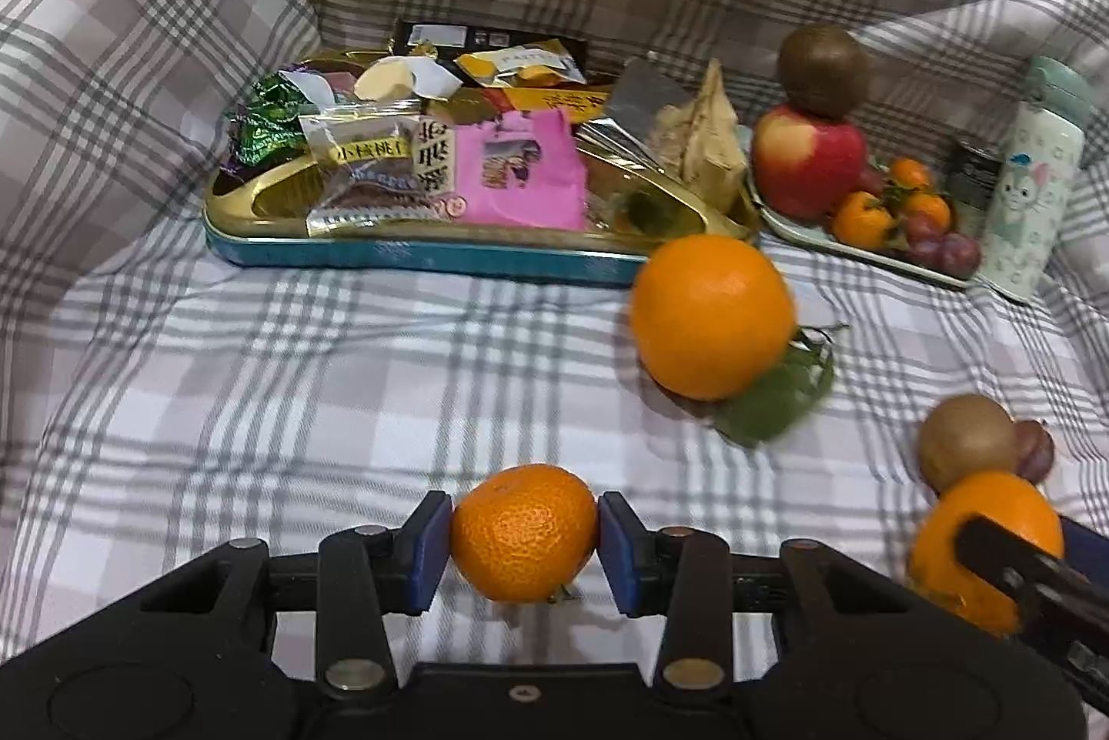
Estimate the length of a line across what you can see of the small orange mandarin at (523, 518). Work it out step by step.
Real size: about 3.4 cm
Edges: (523, 465), (523, 604)
Size in pixels = 604 - 465 = 139 px
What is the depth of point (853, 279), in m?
0.304
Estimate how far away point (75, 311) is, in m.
0.227
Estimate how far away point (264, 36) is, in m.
0.313
